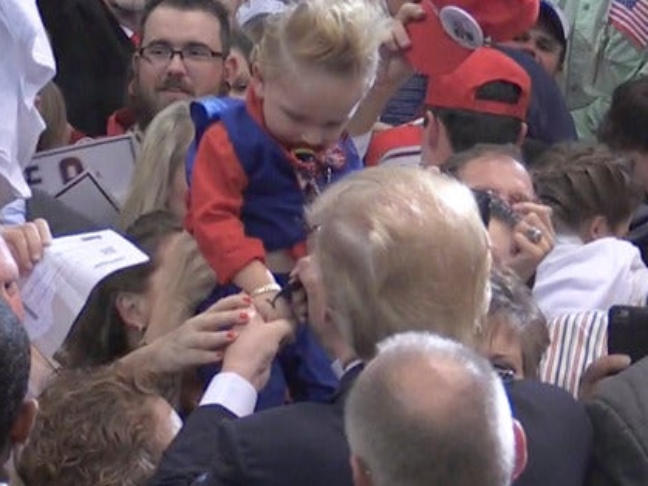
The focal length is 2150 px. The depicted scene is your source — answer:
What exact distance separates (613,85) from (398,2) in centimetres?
183

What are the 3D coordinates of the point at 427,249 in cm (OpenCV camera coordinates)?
(17, 1, 360)

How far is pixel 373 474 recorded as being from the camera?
3.05 m

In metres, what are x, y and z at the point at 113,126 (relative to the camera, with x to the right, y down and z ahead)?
(-0.74, -0.41, 7.55)

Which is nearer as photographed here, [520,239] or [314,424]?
[314,424]

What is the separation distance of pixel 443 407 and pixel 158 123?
3.48m

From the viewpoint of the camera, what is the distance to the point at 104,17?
8.31m

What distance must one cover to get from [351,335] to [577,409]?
413 millimetres

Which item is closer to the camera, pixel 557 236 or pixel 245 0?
pixel 557 236

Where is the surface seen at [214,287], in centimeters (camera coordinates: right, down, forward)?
(-28, 11, 546)

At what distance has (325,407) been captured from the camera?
365 centimetres

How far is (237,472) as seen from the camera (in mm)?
3566

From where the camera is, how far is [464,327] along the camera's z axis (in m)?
3.61

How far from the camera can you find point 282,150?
17.3ft

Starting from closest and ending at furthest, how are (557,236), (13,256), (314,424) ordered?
(314,424), (13,256), (557,236)

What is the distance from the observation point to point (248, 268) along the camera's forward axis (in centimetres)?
520

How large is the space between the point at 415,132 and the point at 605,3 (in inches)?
84.4

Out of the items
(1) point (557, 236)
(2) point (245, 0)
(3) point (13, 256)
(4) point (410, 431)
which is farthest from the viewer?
(2) point (245, 0)

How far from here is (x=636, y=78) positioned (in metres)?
7.58

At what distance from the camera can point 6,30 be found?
21.1 feet

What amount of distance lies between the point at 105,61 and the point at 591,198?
2.66 metres

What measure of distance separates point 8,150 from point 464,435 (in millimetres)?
3554

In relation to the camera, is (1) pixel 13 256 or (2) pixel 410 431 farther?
(1) pixel 13 256
